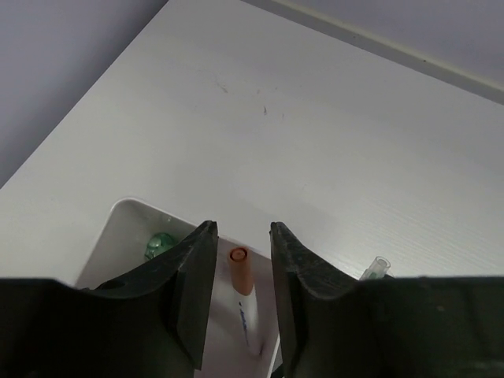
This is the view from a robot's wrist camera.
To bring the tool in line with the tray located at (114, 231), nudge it left.
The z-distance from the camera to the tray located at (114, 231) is 14.8 cm.
